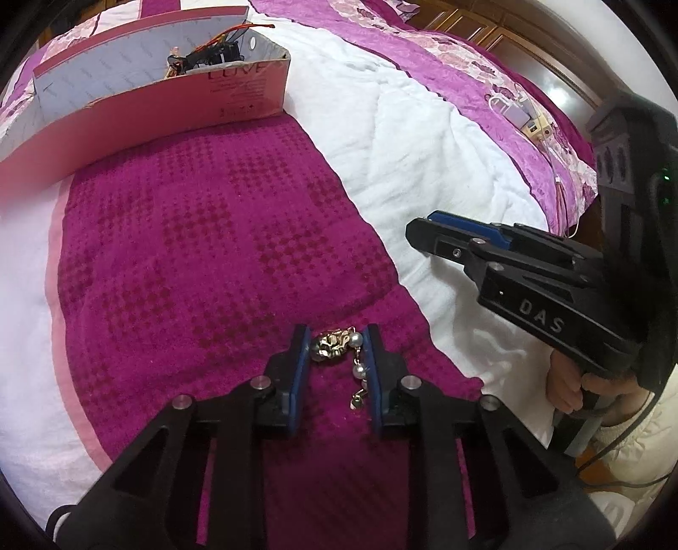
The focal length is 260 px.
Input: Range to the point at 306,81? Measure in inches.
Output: Approximately 8.6 in
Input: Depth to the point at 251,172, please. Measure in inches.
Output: Approximately 5.5 in
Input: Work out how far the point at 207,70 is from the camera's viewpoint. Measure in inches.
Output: Approximately 4.4 in
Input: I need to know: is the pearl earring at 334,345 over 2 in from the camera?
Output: Yes
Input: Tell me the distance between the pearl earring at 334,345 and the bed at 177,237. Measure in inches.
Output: Approximately 3.5 in
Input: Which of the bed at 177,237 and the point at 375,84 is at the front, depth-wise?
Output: The bed at 177,237
